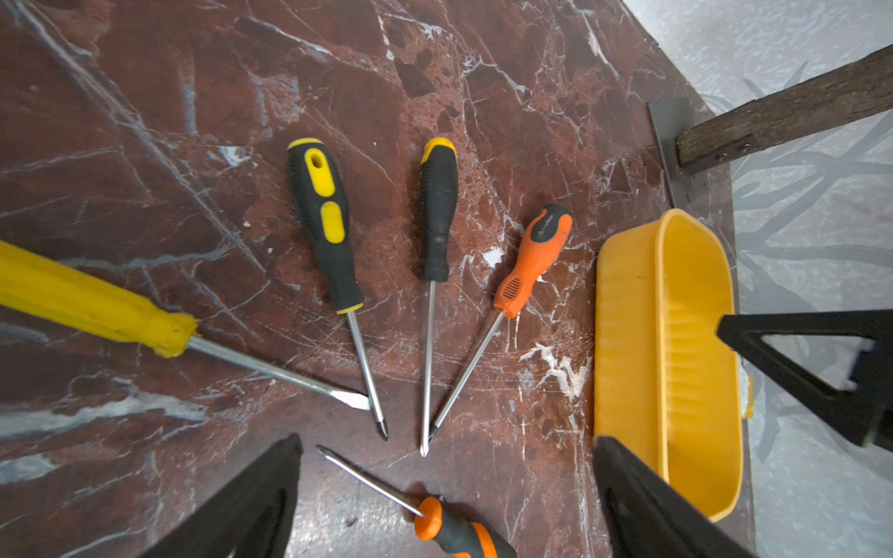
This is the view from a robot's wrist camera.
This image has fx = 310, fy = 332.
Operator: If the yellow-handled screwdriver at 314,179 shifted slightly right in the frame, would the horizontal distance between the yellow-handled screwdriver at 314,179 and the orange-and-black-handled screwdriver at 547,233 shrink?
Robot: yes
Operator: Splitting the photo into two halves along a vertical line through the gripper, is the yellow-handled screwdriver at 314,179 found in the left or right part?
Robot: left
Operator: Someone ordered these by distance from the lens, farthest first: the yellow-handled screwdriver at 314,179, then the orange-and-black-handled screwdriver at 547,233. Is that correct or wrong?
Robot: wrong
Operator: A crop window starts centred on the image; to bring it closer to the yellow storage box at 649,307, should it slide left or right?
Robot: right
